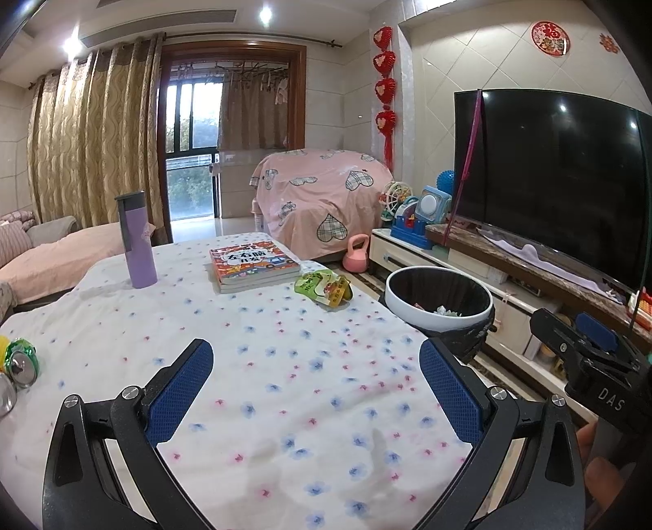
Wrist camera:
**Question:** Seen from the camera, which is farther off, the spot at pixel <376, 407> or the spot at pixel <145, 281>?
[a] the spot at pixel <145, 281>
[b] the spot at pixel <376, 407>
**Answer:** a

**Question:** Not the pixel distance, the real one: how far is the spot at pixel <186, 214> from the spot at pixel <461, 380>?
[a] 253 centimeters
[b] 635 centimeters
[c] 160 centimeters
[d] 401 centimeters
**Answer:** d

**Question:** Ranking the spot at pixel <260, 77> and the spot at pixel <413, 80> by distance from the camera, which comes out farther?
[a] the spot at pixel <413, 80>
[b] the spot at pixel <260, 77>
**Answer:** b

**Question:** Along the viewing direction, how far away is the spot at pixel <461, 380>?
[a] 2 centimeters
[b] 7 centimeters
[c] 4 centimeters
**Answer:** b

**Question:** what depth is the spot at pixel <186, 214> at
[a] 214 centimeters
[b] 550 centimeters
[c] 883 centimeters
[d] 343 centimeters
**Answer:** d

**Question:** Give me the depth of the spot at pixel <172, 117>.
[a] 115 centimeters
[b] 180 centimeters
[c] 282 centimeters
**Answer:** c

